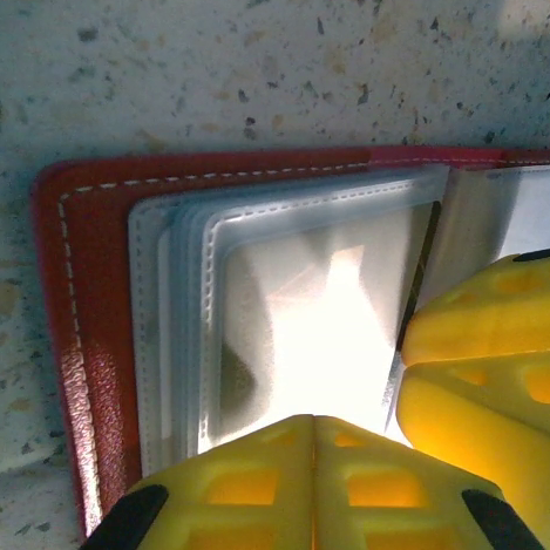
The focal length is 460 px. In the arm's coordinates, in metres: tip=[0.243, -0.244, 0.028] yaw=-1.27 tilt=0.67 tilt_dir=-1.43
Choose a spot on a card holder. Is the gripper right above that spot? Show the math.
Card holder: pixel (86, 345)
Going straight down, the gripper lands at: (288, 412)
Offset right in the image ≈ -0.032 m
Offset up in the image ≈ 0.034 m
Image right, in the arm's axes = (cos(yaw), sin(yaw)) = (cos(-1.27), sin(-1.27)) = (0.296, -0.955)
Image up, in the arm's axes = (-sin(yaw), cos(yaw)) = (0.955, 0.296)
Move = offset right * image right + offset up * image up = -0.032 * (0.296, -0.955) + 0.034 * (0.955, 0.296) = (0.023, 0.041) m
Goal = tip + move = (0.243, -0.244) + (0.023, 0.041) = (0.266, -0.203) m
Length of the move = sqrt(0.023^2 + 0.041^2) = 0.047 m
Lined up (within 0.02 m)? 0.047 >= 0.02, so no
